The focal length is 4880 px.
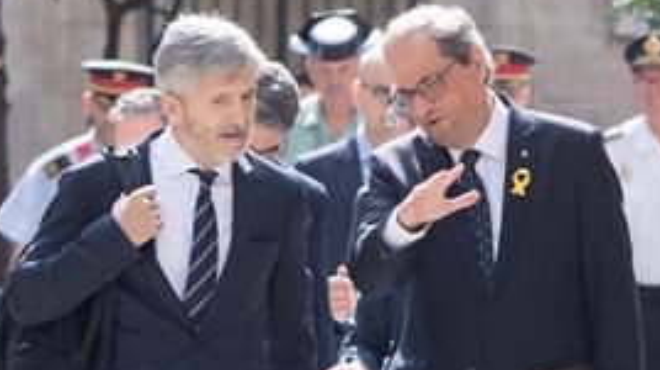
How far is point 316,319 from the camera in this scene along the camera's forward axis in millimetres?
12589

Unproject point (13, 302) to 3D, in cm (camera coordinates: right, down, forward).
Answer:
(-71, 26, 1095)

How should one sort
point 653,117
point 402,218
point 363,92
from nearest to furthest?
point 402,218 < point 363,92 < point 653,117

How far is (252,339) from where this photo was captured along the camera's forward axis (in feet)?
36.5

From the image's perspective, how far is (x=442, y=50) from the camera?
36.1 feet

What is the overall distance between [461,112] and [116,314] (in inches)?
36.0

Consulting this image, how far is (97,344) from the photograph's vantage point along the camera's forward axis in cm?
1097

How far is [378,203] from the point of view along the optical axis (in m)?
11.3

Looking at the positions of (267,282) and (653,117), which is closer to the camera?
(267,282)

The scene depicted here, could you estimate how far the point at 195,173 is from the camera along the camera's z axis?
1109 centimetres

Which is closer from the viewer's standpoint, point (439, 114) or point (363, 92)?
point (439, 114)

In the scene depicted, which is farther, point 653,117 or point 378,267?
point 653,117

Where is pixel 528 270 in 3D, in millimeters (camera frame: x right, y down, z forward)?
(452, 194, 11125)

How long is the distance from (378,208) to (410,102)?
0.31 m

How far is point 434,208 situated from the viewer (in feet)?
34.8

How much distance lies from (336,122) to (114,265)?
745 cm

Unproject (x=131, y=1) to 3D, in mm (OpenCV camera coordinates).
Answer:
(-941, -871, 23197)

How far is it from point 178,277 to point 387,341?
950 millimetres

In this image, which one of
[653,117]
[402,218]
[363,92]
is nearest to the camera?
[402,218]

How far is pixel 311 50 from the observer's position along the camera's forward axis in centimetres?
1811

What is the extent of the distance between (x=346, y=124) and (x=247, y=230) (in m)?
7.05

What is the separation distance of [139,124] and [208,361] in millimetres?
4643

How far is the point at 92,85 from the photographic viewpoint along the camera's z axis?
1875cm
